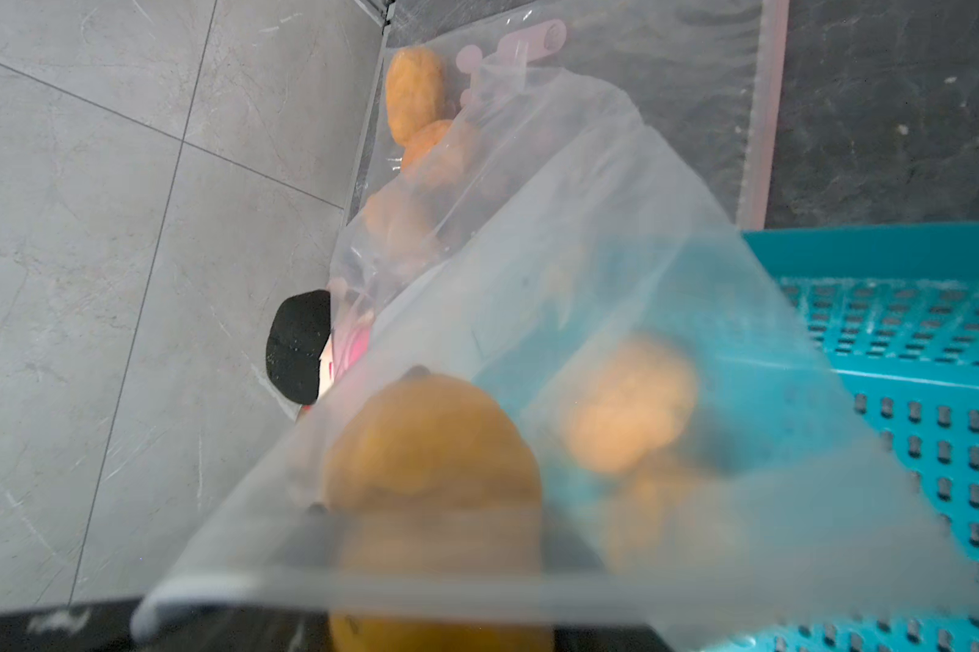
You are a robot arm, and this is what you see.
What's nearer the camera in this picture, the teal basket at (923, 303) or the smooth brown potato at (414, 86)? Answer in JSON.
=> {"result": "teal basket"}
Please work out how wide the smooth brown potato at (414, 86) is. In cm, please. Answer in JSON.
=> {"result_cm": 5.8}
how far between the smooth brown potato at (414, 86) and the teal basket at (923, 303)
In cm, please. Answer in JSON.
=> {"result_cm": 36.9}
